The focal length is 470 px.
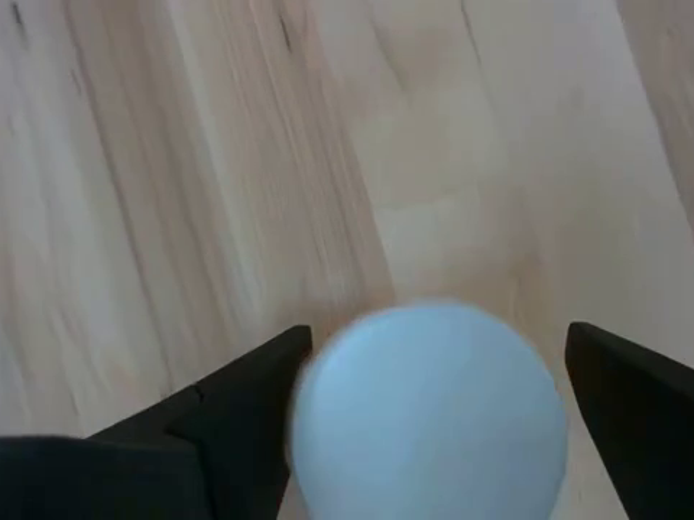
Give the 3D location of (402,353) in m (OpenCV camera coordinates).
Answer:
(0.009, 0.015, 0.073)

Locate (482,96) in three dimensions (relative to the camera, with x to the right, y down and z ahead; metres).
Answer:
(0.041, -0.049, 0.138)

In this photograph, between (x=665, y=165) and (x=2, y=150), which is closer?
(x=665, y=165)

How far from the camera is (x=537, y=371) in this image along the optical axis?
70mm

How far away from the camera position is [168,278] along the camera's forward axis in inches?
6.10

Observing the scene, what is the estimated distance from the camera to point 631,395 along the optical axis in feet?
0.248

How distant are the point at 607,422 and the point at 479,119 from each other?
92mm

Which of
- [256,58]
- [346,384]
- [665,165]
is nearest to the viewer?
[346,384]

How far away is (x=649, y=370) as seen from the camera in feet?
0.239

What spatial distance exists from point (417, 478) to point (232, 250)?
0.325 feet

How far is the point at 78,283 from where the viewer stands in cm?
16.1

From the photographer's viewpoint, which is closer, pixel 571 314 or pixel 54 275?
pixel 571 314

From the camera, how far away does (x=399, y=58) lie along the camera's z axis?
0.143 m

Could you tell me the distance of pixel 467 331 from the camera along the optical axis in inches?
2.83

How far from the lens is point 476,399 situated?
2.78 inches

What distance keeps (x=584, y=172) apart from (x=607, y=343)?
6.4 cm

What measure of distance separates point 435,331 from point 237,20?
0.421 ft
